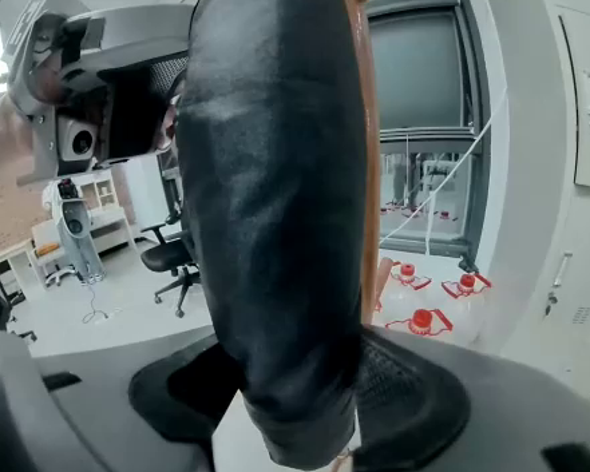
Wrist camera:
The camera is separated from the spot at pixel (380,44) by 90.1 centimetres.
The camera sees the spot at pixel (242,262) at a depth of 6.8 centimetres.
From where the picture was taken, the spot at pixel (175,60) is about 8.9 centimetres away.
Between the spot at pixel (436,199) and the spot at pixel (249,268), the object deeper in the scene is the spot at pixel (436,199).
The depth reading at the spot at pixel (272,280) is 6.8 centimetres.
